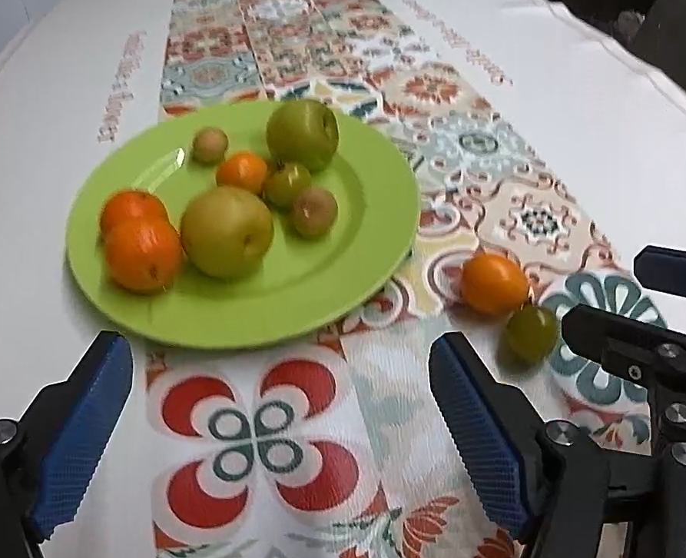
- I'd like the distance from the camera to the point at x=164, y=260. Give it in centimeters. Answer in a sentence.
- The depth of the point at x=164, y=260 is 22.4 cm.
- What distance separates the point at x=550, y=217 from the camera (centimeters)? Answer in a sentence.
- The scene depth at the point at x=550, y=217 is 30.2 cm.
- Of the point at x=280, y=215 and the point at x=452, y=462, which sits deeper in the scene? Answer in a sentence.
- Of the point at x=280, y=215 and the point at x=452, y=462, the more distant from the viewpoint is the point at x=280, y=215.
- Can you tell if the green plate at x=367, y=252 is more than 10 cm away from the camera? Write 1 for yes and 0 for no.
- 1
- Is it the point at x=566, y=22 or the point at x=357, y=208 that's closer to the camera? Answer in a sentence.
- For the point at x=566, y=22 versus the point at x=357, y=208, closer to the camera is the point at x=357, y=208.
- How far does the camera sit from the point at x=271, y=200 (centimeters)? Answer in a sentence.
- Relative to the camera, the point at x=271, y=200 sits at a depth of 28.5 cm.
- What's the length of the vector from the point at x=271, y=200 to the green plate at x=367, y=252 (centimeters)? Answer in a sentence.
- The Euclidean distance from the point at x=271, y=200 to the green plate at x=367, y=252 measures 7.1 cm.
